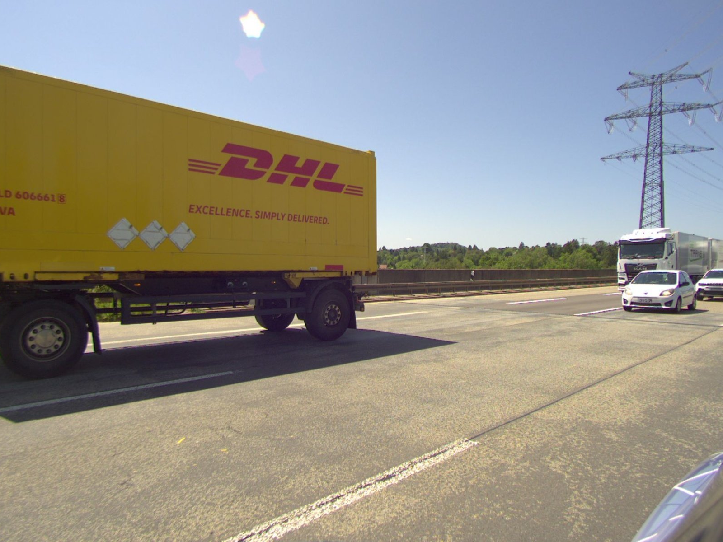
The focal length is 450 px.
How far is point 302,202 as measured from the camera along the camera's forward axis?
28.7 ft

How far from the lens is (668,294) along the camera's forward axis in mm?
15697

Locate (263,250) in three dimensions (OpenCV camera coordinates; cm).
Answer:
(-181, -36, 814)

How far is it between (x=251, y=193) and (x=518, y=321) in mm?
8230

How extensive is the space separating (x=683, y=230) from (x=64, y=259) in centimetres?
3116

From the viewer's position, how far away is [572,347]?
863 cm

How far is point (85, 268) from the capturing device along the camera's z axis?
609cm

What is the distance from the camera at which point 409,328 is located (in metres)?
11.3

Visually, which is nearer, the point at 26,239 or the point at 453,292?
the point at 26,239

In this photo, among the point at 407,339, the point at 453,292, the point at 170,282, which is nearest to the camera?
the point at 170,282

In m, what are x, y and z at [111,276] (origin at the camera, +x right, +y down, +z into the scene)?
(-3.71, 0.08, 6.41)

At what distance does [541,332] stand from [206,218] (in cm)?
776

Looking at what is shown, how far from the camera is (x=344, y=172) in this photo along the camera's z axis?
9499 mm

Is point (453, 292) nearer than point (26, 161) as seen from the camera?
No

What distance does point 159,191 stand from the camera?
679cm

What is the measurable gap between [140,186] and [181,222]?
81 cm

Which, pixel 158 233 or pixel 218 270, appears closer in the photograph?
pixel 158 233

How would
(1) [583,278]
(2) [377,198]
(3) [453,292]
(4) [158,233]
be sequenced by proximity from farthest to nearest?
(1) [583,278] → (3) [453,292] → (2) [377,198] → (4) [158,233]

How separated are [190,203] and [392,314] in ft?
28.9

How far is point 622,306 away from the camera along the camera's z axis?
18.3 m

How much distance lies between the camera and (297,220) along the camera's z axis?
8.68m

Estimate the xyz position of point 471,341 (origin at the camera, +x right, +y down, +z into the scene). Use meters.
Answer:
(2.17, 1.36, 9.14)

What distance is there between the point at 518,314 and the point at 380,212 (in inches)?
276
